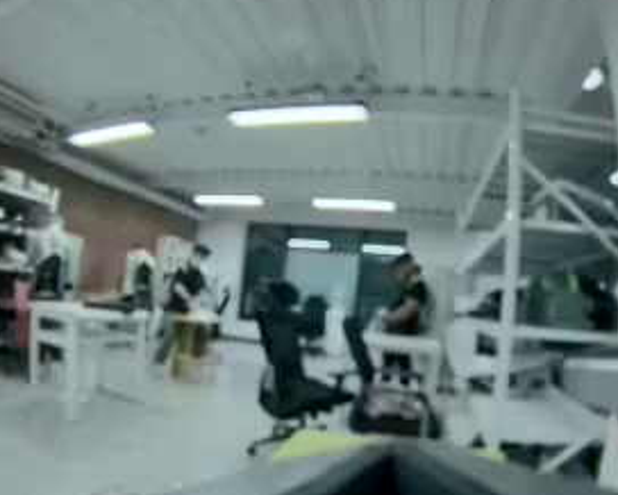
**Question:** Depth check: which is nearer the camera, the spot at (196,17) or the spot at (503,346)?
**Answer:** spot at (503,346)

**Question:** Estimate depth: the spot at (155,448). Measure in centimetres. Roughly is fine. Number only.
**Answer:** 203

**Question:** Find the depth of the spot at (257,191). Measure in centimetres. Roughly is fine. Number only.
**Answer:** 523

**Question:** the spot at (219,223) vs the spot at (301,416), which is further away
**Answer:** spot at (219,223)

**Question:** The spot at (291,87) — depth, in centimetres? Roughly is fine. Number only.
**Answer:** 302

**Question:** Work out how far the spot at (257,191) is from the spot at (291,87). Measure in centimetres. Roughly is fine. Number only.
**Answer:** 236

